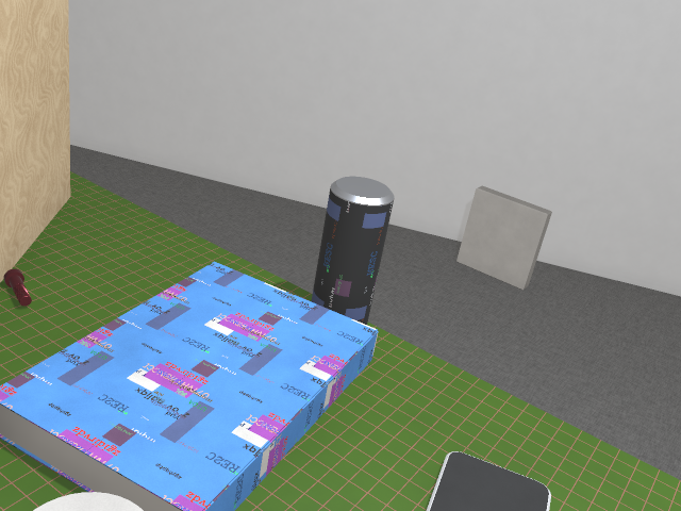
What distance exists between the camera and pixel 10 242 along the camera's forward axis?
62.6 cm

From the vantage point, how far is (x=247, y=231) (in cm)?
273.6

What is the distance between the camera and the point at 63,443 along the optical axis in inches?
16.91

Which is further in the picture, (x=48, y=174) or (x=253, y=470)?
(x=48, y=174)

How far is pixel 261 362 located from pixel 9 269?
269mm

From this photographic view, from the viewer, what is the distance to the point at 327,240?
593mm

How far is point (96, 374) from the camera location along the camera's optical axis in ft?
1.585

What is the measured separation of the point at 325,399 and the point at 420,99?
2.378m

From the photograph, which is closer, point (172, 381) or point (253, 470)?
point (253, 470)

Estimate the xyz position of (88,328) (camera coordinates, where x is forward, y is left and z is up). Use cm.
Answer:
(57.8, 20.5, -5.9)

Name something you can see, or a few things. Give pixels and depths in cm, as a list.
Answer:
- can (352, 246): 58.1 cm
- bolt (17, 285): 59.4 cm

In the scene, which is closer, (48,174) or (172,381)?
(172,381)

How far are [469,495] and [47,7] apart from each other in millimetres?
544

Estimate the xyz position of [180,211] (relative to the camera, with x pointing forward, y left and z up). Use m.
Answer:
(2.798, 0.630, 0.174)

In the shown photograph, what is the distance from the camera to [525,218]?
2.583 metres

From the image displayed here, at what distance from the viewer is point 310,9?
8.957 feet

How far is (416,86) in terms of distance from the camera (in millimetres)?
2756

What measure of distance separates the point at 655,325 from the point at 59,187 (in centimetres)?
236.5
